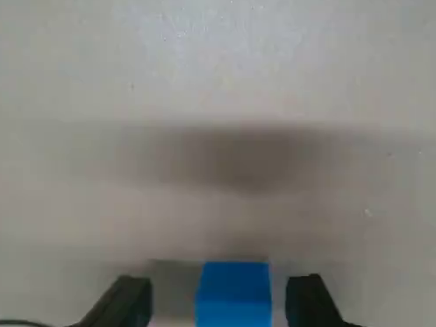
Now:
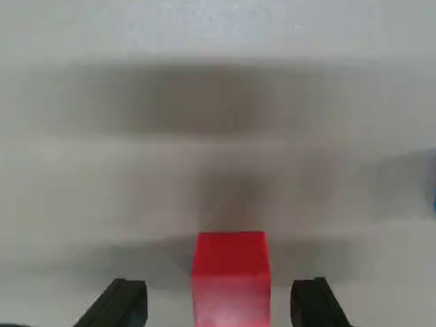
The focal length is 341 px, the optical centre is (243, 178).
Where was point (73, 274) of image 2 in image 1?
out of view
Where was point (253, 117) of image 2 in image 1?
out of view
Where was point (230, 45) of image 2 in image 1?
out of view
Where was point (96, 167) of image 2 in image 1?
out of view
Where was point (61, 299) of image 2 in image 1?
out of view
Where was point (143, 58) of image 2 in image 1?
out of view
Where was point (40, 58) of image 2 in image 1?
out of view
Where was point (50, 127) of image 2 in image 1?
out of view
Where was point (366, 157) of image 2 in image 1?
out of view
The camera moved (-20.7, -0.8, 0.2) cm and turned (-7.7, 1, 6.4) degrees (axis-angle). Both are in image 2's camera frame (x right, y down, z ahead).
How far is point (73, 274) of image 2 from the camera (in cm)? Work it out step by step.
Same point in image 1: out of view, so can't triangulate
Depth ≈ 18.2 cm
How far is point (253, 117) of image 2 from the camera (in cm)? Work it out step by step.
Same point in image 1: out of view, so can't triangulate
Depth ≈ 15.5 cm
